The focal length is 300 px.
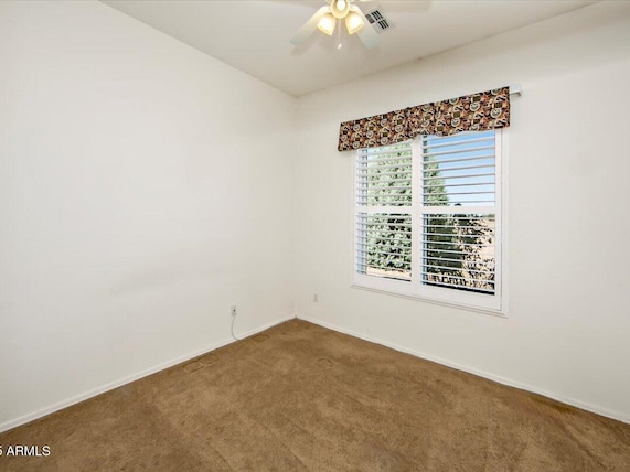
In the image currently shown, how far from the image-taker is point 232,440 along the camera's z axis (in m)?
1.74

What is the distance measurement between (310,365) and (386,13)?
2.78 m

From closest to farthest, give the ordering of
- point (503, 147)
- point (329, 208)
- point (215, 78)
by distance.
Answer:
1. point (503, 147)
2. point (215, 78)
3. point (329, 208)

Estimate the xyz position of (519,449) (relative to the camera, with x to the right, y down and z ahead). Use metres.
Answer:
(1.14, 1.19, 1.64)

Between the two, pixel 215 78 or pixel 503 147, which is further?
pixel 215 78

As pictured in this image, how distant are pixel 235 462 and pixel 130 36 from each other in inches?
115

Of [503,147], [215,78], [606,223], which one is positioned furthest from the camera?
[215,78]

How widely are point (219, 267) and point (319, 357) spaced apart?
4.18ft

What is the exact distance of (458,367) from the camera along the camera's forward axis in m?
2.50

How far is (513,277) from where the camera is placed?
2.24 metres

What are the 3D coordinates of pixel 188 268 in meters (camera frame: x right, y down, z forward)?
(-1.12, 0.29, 2.68)

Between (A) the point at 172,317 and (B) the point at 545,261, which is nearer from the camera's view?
(B) the point at 545,261

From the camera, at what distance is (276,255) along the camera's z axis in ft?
11.5

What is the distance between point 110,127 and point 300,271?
2.32 m

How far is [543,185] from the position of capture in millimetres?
2119

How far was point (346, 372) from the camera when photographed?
2.47 m

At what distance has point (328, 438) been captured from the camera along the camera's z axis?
1.74 metres

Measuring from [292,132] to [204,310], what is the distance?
2255mm

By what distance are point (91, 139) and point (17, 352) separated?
1412 mm

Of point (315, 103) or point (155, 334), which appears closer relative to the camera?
point (155, 334)

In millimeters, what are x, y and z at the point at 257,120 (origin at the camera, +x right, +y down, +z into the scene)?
(-609, -1234, 3222)

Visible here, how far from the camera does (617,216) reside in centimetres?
186

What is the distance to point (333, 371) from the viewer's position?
8.17 feet
